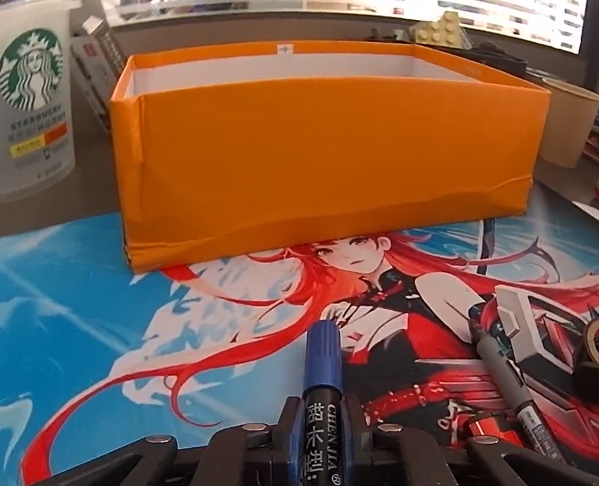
[INFO] nearest to cam (the spot at pixel (419, 205)|the spot at pixel (438, 406)): the spot at pixel (438, 406)
[INFO] depth to the big blue picture mat at (2, 308): 22 cm
[INFO] the spot at pixel (444, 327) depth (from camera): 21 cm
[INFO] extra camera distance the spot at pixel (313, 49) compared to the spot at pixel (314, 92): 18 cm
[INFO] range to the spot at pixel (521, 397): 16 cm
[INFO] the spot at pixel (438, 406) distance from the big blue picture mat at (2, 308): 25 cm
[INFO] 3D distance between the spot at pixel (419, 205) and the spot at pixel (444, 327): 10 cm
[INFO] range to the spot at pixel (348, 87): 22 cm
